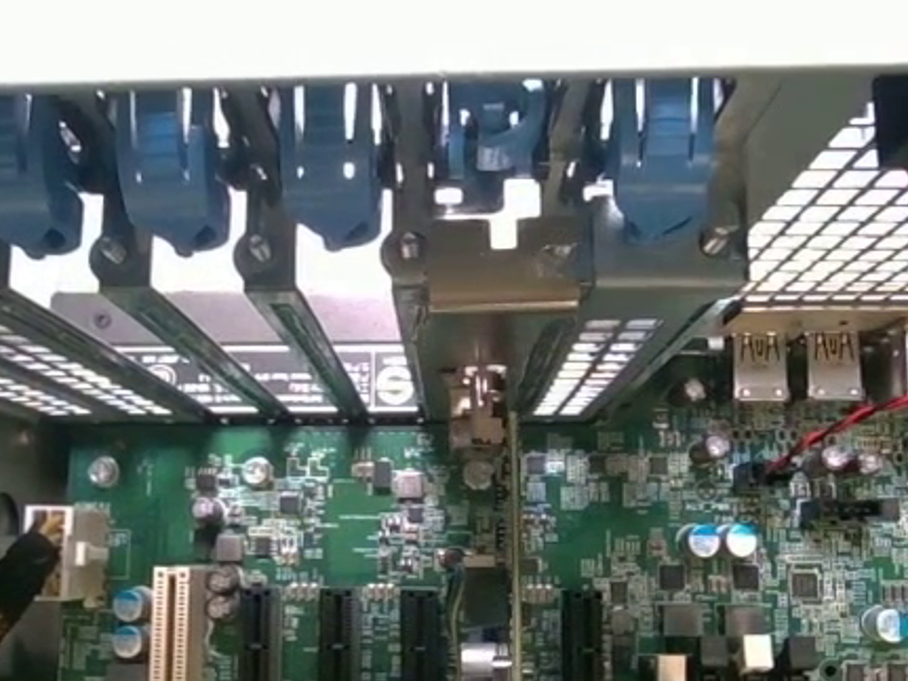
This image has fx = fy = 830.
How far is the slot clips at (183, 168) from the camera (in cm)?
9.9
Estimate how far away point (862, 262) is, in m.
0.158
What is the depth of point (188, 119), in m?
0.099
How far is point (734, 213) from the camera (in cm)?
11.0
